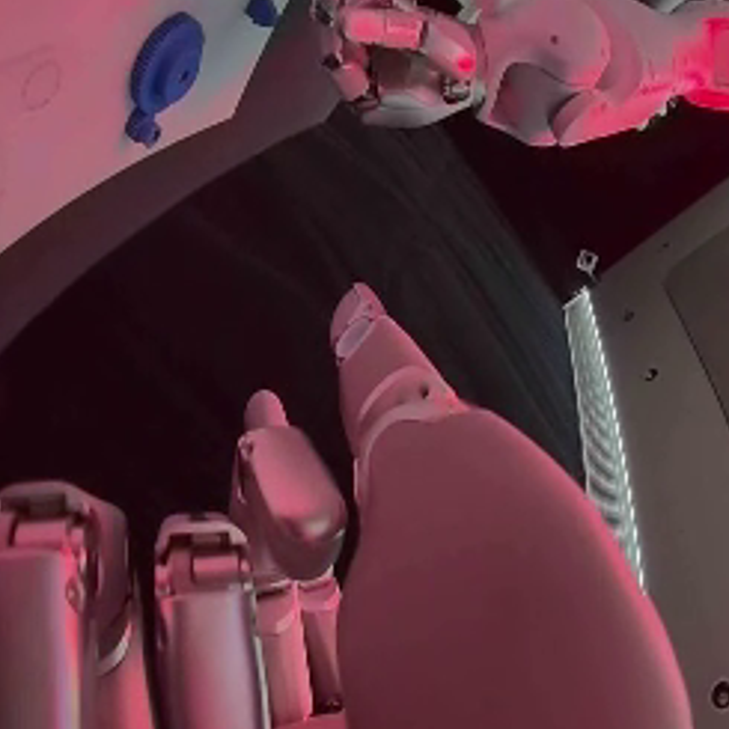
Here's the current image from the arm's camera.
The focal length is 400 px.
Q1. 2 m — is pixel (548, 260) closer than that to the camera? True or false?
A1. False.

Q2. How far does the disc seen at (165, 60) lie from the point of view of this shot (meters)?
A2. 0.22 m.

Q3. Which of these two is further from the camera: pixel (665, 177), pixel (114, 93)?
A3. Pixel (665, 177).

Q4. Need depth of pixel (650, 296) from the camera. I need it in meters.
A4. 2.10 m.

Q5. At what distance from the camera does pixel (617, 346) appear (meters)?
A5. 2.06 m.

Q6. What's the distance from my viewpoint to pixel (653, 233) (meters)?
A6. 2.45 m.

